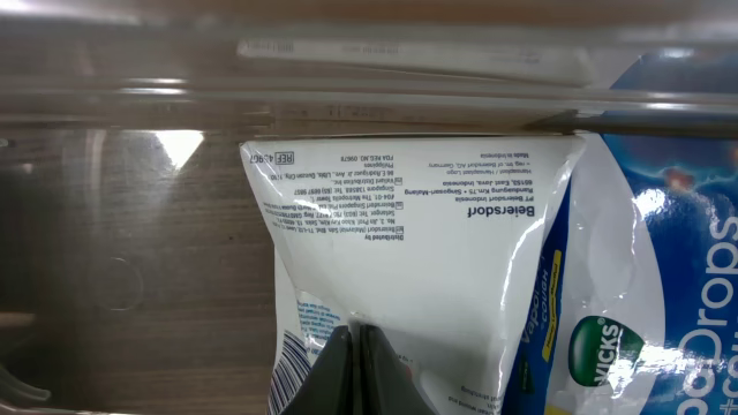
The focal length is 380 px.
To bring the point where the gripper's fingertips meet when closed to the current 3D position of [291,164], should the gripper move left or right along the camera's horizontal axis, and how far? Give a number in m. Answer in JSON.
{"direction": "left", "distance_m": 0.019}

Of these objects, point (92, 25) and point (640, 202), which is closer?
point (640, 202)

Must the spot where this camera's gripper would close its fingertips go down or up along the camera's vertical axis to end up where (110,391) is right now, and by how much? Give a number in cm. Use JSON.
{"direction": "down", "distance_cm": 3.8}

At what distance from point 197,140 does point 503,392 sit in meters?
0.121

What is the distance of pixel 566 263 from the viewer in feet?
0.317

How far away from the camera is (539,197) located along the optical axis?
92 millimetres

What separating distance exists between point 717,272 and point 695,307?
1.1 centimetres

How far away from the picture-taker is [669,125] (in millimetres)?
123

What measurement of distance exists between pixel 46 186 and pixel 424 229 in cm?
13.2

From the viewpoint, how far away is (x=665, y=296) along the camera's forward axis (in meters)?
0.099

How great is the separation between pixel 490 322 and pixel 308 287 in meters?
0.048

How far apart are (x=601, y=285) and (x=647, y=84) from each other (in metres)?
0.072

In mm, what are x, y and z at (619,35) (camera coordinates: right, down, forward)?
(82, -55, 120)

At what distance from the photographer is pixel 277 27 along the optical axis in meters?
0.120

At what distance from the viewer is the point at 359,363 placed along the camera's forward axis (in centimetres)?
8.3

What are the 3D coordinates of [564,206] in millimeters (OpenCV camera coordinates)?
(51, 0, 95)

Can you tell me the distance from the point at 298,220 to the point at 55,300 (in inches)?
4.40

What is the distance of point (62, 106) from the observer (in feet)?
0.408

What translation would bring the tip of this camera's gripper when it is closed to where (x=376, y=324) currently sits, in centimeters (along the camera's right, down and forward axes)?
(0.3, -0.4, 0.2)

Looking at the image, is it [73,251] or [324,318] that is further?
[73,251]

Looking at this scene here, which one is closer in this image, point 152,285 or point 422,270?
point 422,270

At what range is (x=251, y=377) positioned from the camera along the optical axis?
143mm

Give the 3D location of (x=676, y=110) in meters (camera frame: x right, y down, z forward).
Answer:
(0.103, -0.032, 0.123)

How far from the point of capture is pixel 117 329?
14.0 cm

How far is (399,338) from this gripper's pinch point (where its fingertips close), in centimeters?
0.9
